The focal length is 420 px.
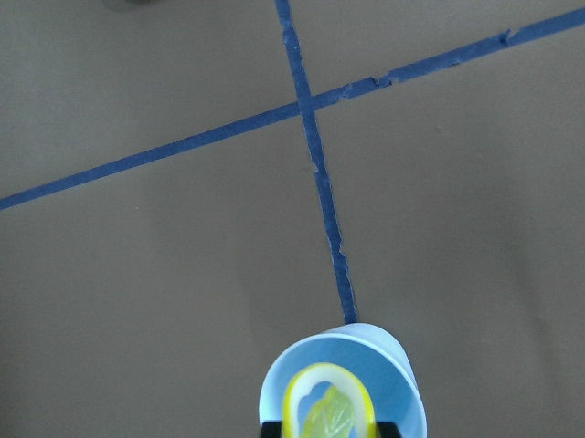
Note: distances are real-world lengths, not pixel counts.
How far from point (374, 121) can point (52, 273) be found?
28.5 cm

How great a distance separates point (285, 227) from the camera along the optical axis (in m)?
0.29

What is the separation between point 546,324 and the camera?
241mm

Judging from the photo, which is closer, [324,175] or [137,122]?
[324,175]

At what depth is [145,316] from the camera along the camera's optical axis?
321 millimetres

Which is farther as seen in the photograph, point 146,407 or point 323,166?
point 146,407

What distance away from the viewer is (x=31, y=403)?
35.1 centimetres

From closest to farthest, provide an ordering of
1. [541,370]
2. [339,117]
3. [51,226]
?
[541,370] < [339,117] < [51,226]

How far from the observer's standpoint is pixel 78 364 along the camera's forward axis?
33.8 cm

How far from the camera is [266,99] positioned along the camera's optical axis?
0.30 meters

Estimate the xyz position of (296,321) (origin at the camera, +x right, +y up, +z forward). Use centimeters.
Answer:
(0.2, -7.0, 28.6)

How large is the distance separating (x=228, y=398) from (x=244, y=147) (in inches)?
7.03

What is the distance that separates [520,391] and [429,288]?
0.08 m

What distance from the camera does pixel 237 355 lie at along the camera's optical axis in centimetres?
29.7

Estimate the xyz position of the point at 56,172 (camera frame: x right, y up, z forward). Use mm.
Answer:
(-199, 38, 355)

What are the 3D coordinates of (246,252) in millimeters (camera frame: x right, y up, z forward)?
(-34, -25, 299)

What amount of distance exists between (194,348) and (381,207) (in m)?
0.17

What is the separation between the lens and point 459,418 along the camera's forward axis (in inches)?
9.94

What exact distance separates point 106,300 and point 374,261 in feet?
0.69

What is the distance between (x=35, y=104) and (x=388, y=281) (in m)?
0.33

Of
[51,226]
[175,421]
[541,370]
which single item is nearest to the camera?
[541,370]

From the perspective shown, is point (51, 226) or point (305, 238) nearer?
point (305, 238)

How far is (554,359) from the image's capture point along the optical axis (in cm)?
23.9
